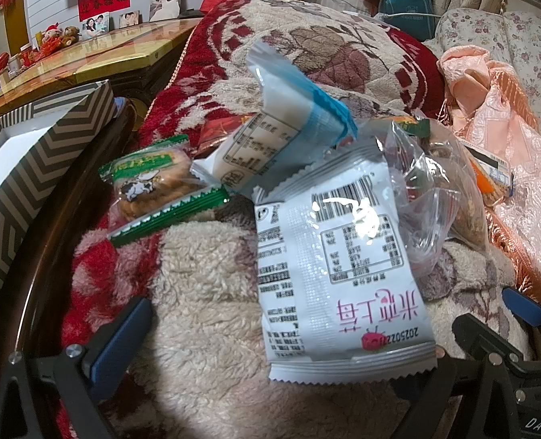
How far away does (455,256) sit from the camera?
0.12 metres

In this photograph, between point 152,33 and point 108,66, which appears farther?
point 152,33

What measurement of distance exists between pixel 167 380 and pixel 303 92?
0.12 m

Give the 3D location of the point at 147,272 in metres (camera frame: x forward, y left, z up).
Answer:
(0.103, 0.057, -0.025)

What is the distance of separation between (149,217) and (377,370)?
11.9 cm

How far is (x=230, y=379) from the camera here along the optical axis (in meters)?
0.08

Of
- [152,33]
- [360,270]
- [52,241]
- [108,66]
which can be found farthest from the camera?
[152,33]

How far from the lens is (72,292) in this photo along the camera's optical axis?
10.0 cm

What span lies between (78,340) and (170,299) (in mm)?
61

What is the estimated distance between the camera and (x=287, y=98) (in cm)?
7.2

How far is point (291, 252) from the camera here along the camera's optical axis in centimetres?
8.1

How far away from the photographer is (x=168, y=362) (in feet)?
0.28

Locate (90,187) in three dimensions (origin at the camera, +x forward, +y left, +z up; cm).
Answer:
(13.8, 12.6, 2.4)

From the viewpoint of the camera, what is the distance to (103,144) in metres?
0.16

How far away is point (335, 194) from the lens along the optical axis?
0.265 ft

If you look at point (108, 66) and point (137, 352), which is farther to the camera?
point (108, 66)

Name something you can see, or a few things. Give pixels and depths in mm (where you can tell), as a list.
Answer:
- white snack packet (339, 272): 72 mm
- wooden table (78, 59): 374 mm
- chevron-patterned box (18, 192)
- green biscuit packet (154, 180): 113 mm
- blue-and-white packet (291, 120): 77 mm

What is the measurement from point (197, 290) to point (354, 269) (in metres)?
0.07
